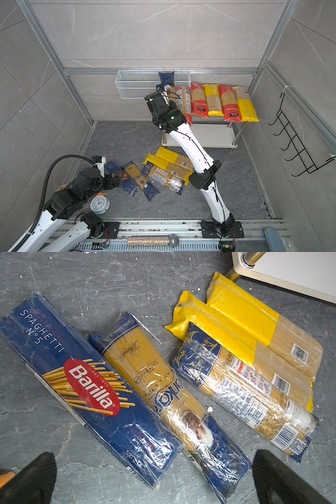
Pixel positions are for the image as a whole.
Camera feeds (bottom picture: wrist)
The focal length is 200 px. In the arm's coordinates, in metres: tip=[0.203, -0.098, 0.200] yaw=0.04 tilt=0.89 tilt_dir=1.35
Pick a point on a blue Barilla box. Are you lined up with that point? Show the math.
Blue Barilla box: pixel (85, 384)
Going straight down, the gripper lands at: (112, 449)
Offset right in the image: about -0.036 m
Offset up in the image: about 0.067 m
Image right, in the arm's axes = (cos(yaw), sin(yaw)) = (cos(0.04), sin(0.04)) = (0.999, 0.040)
Image up, in the arm's axes = (-sin(yaw), cos(yaw)) = (-0.040, 0.999)
Move = offset right * image right + offset up * image up = -0.036 * (0.999, 0.040) + 0.067 * (-0.040, 0.999) = (-0.039, 0.065) m
Target = tip + move = (0.203, -0.098) + (-0.039, 0.065) = (0.164, -0.033) m
Length of the move = sqrt((-0.039)^2 + 0.065^2) = 0.076 m
Lined up (within 0.02 m)? 0.076 >= 0.02, so no
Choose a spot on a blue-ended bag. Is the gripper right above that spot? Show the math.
Blue-ended bag: pixel (167, 402)
Going straight down, the gripper lands at: (112, 449)
Offset right in the image: about 0.071 m
Offset up in the image: about 0.052 m
Image right, in the arm's axes = (cos(yaw), sin(yaw)) = (cos(0.04), sin(0.04)) = (0.999, 0.040)
Image up, in the arm's axes = (-sin(yaw), cos(yaw)) = (-0.040, 0.999)
Move = offset right * image right + offset up * image up = 0.071 * (0.999, 0.040) + 0.052 * (-0.040, 0.999) = (0.069, 0.055) m
Target = tip + move = (0.203, -0.098) + (0.069, 0.055) = (0.272, -0.043) m
Length of the move = sqrt(0.069^2 + 0.055^2) = 0.088 m
Lined up (within 0.02 m)? 0.088 >= 0.02, so no
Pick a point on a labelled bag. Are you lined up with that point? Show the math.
Labelled bag: pixel (242, 393)
Going straight down, the gripper lands at: (112, 449)
Offset right in the image: about 0.198 m
Offset up in the image: about 0.071 m
Image right, in the arm's axes = (cos(yaw), sin(yaw)) = (cos(0.04), sin(0.04)) = (0.999, 0.040)
Image up, in the arm's axes = (-sin(yaw), cos(yaw)) = (-0.040, 0.999)
Move = offset right * image right + offset up * image up = 0.198 * (0.999, 0.040) + 0.071 * (-0.040, 0.999) = (0.195, 0.079) m
Target = tip + move = (0.203, -0.098) + (0.195, 0.079) = (0.398, -0.019) m
Length of the move = sqrt(0.195^2 + 0.079^2) = 0.210 m
Lined up (within 0.02 m)? 0.210 >= 0.02, so no
